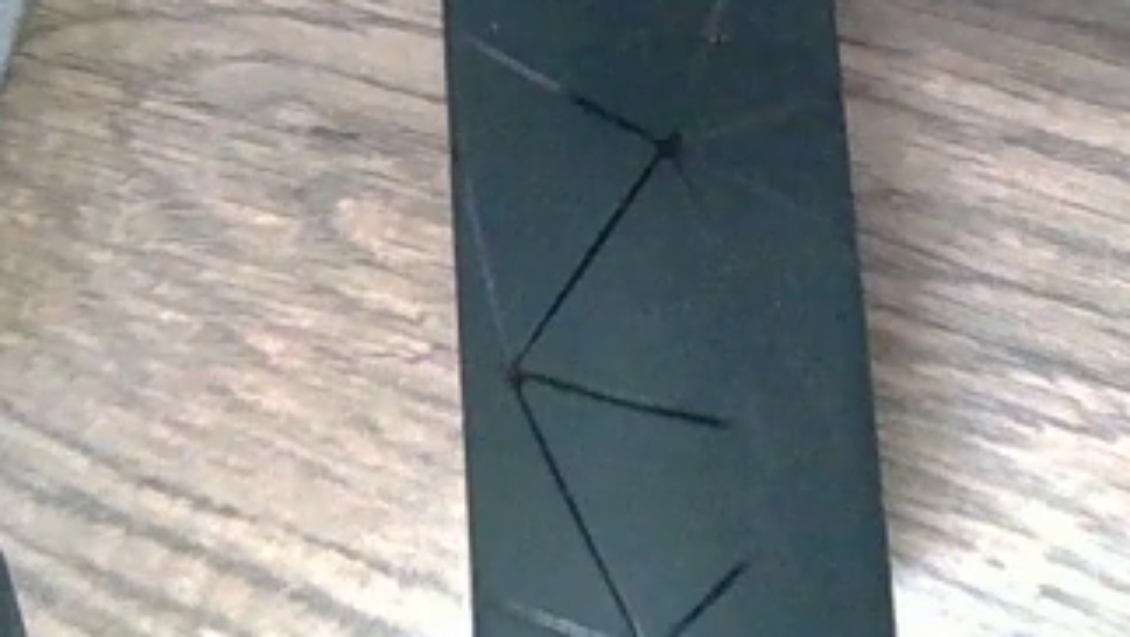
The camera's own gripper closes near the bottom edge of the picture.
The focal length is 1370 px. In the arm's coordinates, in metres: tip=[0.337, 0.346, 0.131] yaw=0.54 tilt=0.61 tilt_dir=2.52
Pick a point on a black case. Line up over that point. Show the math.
Black case: pixel (669, 404)
Where the gripper would land: (805, 480)
Error right in the image: about -0.015 m
Error up in the image: about 0.009 m
Image right, in the arm's axes = (cos(yaw), sin(yaw)) = (cos(0.54), sin(0.54)) = (0.858, 0.514)
Image up, in the arm's axes = (-sin(yaw), cos(yaw)) = (-0.514, 0.858)
Move = error right * image right + error up * image up = -0.015 * (0.858, 0.514) + 0.009 * (-0.514, 0.858) = (-0.017, 0.000) m
Goal = tip + move = (0.337, 0.346) + (-0.017, 0.000) = (0.320, 0.346) m
Distance to move = sqrt((-0.017)^2 + 0.000^2) = 0.017 m
Lined up before the move (within 0.02 m)? 0.017 < 0.02, so yes
